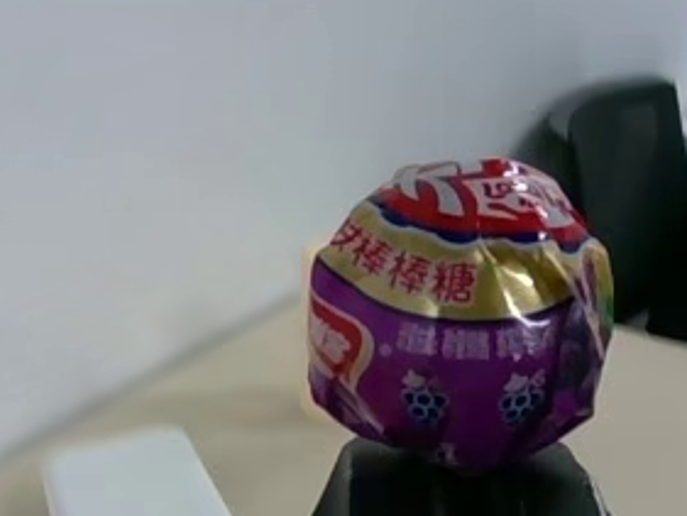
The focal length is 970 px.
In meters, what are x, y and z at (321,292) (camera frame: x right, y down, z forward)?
(-0.002, 0.003, 0.084)

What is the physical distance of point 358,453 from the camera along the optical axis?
8.2 cm

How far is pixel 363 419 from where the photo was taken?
0.271ft

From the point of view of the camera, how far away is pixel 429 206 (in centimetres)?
8.3

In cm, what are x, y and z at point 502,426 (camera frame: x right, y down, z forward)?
(1.3, 1.4, 7.8)

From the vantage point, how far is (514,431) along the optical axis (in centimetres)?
7.9

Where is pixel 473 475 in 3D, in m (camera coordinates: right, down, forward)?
(0.011, 0.019, 0.081)

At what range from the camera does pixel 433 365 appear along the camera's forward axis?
7.7 centimetres

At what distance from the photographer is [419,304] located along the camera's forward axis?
78mm

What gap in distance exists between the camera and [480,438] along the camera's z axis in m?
0.079

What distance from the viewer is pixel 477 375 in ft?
0.253

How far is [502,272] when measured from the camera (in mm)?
79
